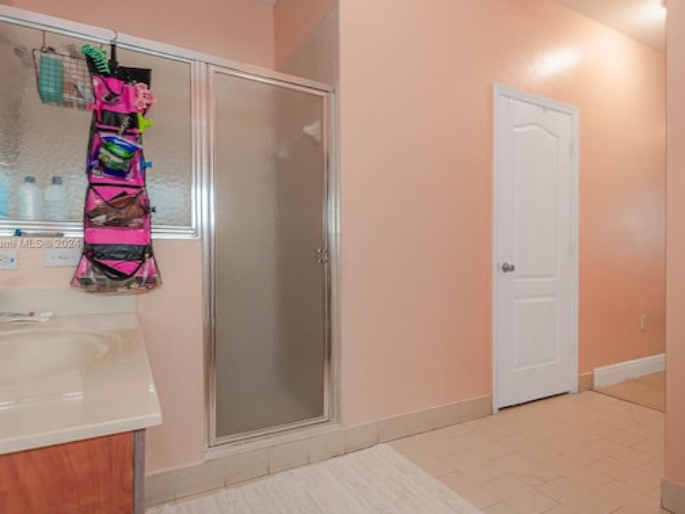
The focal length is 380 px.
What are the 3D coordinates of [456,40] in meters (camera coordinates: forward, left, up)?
(2.42, -0.74, 1.41)

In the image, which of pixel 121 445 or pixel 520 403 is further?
pixel 520 403

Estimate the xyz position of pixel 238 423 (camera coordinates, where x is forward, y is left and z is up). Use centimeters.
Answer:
(197, 54, -85)

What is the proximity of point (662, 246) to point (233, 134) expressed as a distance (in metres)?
3.93

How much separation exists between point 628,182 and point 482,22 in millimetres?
1944

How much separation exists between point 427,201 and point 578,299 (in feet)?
5.23

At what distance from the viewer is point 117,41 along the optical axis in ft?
5.33

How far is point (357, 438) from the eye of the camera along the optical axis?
2.13 meters

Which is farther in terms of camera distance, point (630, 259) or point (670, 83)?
point (630, 259)

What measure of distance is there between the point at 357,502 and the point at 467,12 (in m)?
2.90

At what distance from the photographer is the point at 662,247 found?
3544mm

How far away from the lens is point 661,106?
3467 mm

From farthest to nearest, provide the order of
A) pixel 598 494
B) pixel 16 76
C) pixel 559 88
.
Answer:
pixel 559 88, pixel 598 494, pixel 16 76

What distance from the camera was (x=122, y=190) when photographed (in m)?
1.56

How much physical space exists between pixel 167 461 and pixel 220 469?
0.24 metres

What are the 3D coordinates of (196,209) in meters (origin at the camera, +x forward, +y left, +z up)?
(1.81, 0.71, 0.23)

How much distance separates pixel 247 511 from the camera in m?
1.65

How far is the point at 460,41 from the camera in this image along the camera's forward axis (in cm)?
244

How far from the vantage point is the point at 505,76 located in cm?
261

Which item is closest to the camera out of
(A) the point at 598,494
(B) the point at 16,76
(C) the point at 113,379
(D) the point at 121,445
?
(D) the point at 121,445

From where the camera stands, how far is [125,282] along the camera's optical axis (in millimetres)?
1548

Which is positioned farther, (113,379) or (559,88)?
(559,88)

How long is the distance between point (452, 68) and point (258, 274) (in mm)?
1796
